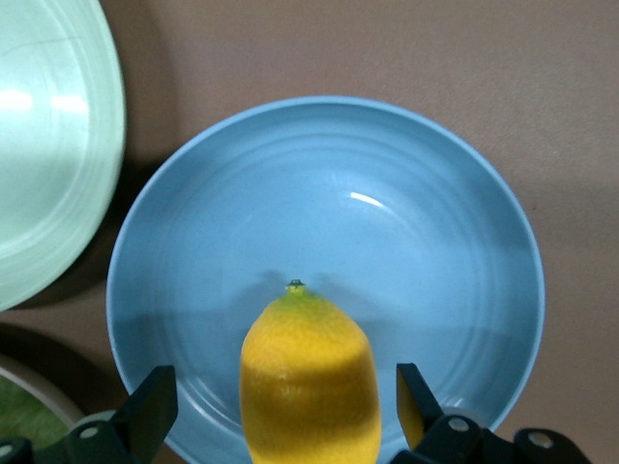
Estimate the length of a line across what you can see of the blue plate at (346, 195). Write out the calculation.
True size ≈ 18.9 cm
Edges: (108, 281), (542, 278)
Size in pixels = √((542 - 108)² + (281 - 278)²) = 434 px
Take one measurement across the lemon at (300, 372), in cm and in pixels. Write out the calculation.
True size ≈ 5.5 cm
Edges: (240, 372), (375, 372)
Size in pixels = 375 - 240 = 135 px
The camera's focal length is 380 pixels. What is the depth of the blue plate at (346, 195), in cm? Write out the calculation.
Distance from the camera = focal length × true size / size in pixels = 380 × 18.9 / 434 = 16.5 cm
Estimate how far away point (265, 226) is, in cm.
18.0
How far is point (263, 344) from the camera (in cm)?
14.8
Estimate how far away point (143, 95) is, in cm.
17.3
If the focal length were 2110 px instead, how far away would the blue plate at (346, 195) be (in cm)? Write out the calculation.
Distance from the camera = focal length × true size / size in pixels = 2110 × 18.9 / 434 = 91.9 cm
